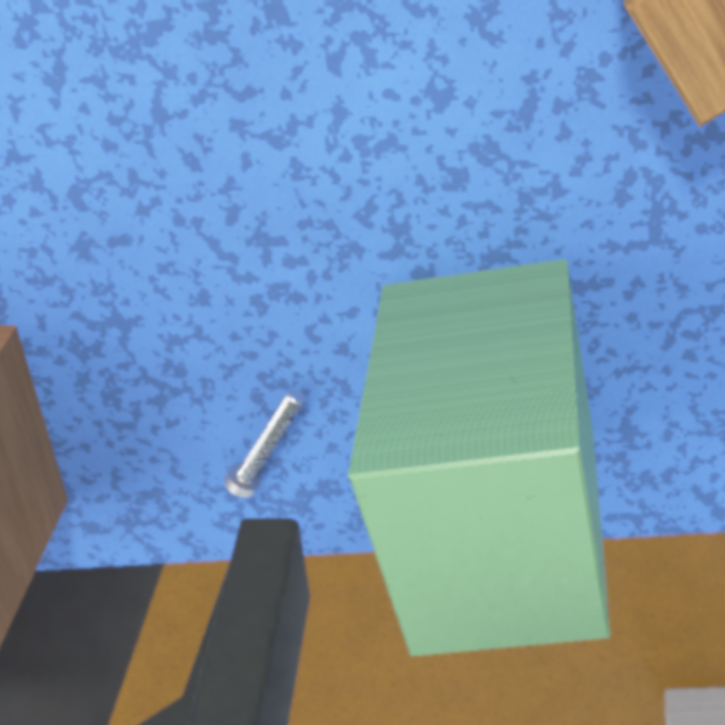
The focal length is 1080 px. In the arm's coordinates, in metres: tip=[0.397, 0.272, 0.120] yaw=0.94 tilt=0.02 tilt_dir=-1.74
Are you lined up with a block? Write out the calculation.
Block: at (482, 461)
Going straight down, the gripper lands at: (548, 190)
Gap right in the image ≈ -0.013 m
Gap up in the image ≈ -0.021 m
Image right, in the arm's axes = (cos(yaw), sin(yaw)) = (cos(0.94), sin(0.94)) = (0.590, 0.808)
Image up, in the arm's axes = (-sin(yaw), cos(yaw)) = (-0.808, 0.590)
Move = gap right · image right + gap up · image up = -0.013 · (0.590, 0.808) + (-0.021) · (-0.808, 0.590) = (0.009, -0.023) m
Goal = tip + move = (0.397, 0.272) + (0.009, -0.023) = (0.406, 0.249) m
Distance to move = √(0.009² + (-0.023)²) = 0.025 m
Lined up (within 0.02 m)? 0.025 ≥ 0.02, so no
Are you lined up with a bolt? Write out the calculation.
Bolt: at (247, 470)
Going straight down, the gripper lands at: (548, 190)
Gap right in the image ≈ -0.077 m
Gap up in the image ≈ -0.079 m
Image right, in the arm's axes = (cos(yaw), sin(yaw)) = (cos(0.94), sin(0.94)) = (0.590, 0.808)
Image up, in the arm's axes = (-sin(yaw), cos(yaw)) = (-0.808, 0.590)
Move = gap right · image right + gap up · image up = -0.077 · (0.590, 0.808) + (-0.079) · (-0.808, 0.590) = (0.018, -0.109) m
Goal = tip + move = (0.397, 0.272) + (0.018, -0.109) = (0.415, 0.163) m
Distance to move = √(0.018² + (-0.109)²) = 0.110 m
Lined up (within 0.02 m)? 0.110 ≥ 0.02, so no
